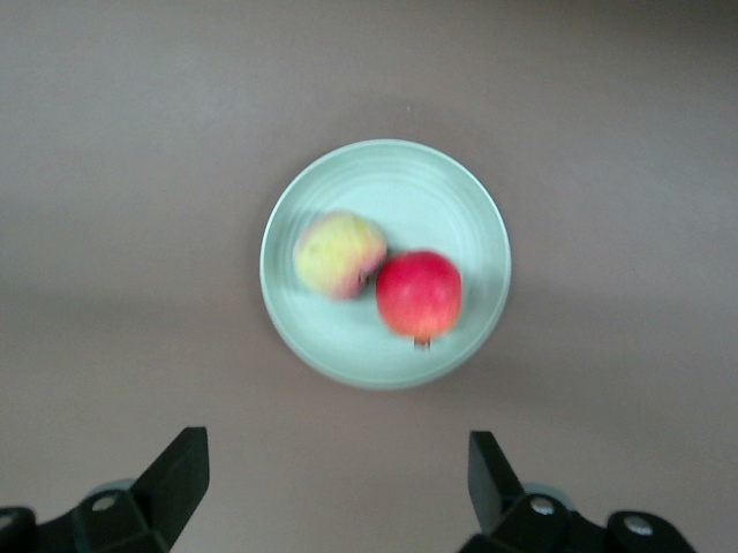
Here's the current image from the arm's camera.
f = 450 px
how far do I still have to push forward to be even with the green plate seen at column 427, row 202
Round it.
Still 26 cm.
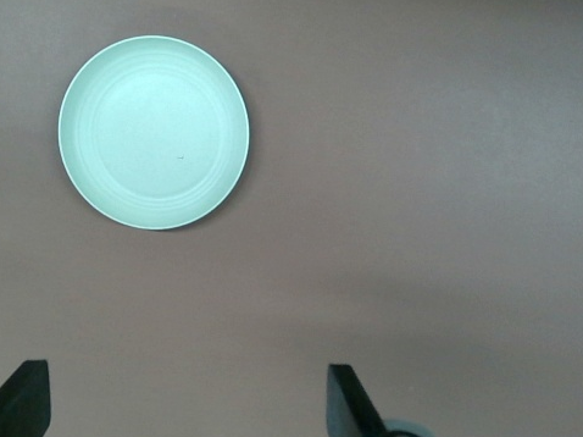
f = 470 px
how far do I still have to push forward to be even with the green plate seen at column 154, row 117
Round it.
Still 43 cm.
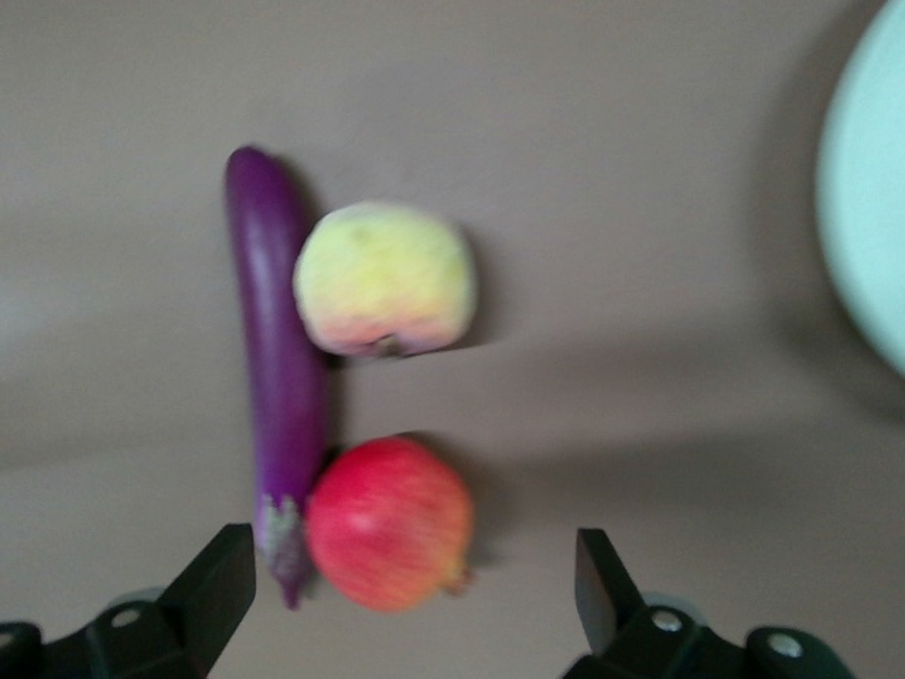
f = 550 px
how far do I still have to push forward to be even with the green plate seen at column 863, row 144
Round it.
Still 9 cm.
